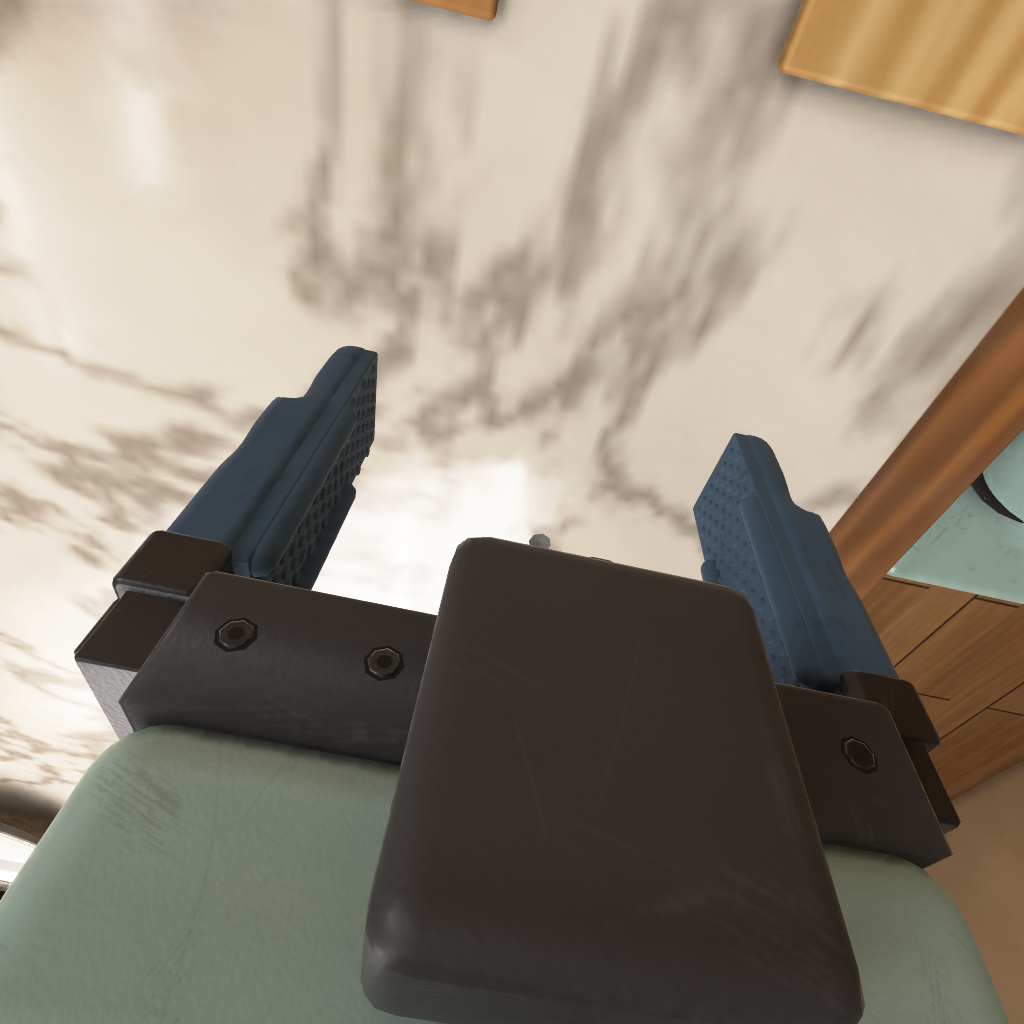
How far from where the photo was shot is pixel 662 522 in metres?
0.276

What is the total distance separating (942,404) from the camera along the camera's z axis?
0.233m

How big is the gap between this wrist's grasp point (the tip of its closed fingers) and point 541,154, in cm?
9.6

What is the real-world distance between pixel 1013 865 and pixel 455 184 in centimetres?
284.5

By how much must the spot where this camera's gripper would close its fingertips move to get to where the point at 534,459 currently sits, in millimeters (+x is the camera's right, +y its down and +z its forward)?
(1, -3, 102)

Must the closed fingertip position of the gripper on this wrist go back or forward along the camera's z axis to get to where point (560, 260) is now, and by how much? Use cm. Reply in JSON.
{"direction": "forward", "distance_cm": 4.5}

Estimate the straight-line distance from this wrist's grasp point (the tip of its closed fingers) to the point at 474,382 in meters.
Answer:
0.090

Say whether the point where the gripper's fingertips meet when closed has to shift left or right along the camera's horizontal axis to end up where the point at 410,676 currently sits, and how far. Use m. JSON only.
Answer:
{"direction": "left", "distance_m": 0.022}

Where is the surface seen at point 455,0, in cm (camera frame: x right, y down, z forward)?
(-1.5, -14.0, 15.5)

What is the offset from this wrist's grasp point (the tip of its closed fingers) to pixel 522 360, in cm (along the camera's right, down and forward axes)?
(-0.6, -4.0, 7.1)

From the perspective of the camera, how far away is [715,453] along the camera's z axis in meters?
0.247

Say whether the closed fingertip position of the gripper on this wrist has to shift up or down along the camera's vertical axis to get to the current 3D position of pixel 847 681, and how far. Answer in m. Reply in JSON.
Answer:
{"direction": "down", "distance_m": 0.049}

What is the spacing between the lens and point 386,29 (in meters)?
0.164

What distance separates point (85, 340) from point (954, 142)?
32.5 centimetres

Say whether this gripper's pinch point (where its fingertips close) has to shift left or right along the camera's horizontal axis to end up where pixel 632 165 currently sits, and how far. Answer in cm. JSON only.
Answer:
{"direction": "right", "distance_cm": 2.9}

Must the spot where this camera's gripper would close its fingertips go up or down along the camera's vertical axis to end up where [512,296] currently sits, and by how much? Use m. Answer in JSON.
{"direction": "up", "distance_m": 0.059}

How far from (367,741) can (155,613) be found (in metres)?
0.040

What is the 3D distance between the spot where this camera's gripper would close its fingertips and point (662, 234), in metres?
0.092

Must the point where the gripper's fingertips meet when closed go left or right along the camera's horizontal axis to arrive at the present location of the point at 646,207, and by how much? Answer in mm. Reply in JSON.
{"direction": "right", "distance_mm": 35}

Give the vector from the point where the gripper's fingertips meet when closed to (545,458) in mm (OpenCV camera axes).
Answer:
(6, -3, 101)
